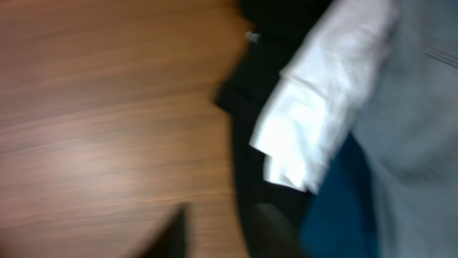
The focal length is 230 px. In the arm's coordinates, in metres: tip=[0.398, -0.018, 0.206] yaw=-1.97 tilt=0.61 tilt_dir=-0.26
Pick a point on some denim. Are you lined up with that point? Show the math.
Denim: pixel (418, 129)
Spot straight below the gripper: (242, 184)
Offset right in the image ~ 0.204 m
Offset up in the image ~ 0.065 m
Image right, in the arm's axes = (cos(yaw), sin(yaw)) = (cos(-1.97), sin(-1.97)) = (-0.389, -0.921)
Image up, in the arm's axes = (-sin(yaw), cos(yaw)) = (0.921, -0.389)
Move = offset right * image right + offset up * image up = 0.204 * (-0.389, -0.921) + 0.065 * (0.921, -0.389) = (-0.019, -0.213) m
Target = tip + move = (0.398, -0.018) + (-0.019, -0.213) = (0.379, -0.231) m
Distance to move = sqrt((-0.019)**2 + (-0.213)**2) = 0.214 m
Lined up (within 0.02 m)? 0.214 >= 0.02, so no
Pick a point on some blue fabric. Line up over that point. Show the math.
Blue fabric: pixel (336, 216)
Spot straight below the gripper: (242, 184)
Offset right in the image ~ 0.111 m
Offset up in the image ~ -0.035 m
Image right, in the arm's axes = (cos(yaw), sin(yaw)) = (cos(-1.97), sin(-1.97)) = (-0.389, -0.921)
Image up, in the arm's axes = (-sin(yaw), cos(yaw)) = (0.921, -0.389)
Move = offset right * image right + offset up * image up = 0.111 * (-0.389, -0.921) + (-0.035) * (0.921, -0.389) = (-0.075, -0.089) m
Target = tip + move = (0.398, -0.018) + (-0.075, -0.089) = (0.323, -0.107) m
Distance to move = sqrt((-0.075)**2 + (-0.089)**2) = 0.116 m
Lined up to begin with (within 0.02 m)? 0.116 >= 0.02, so no
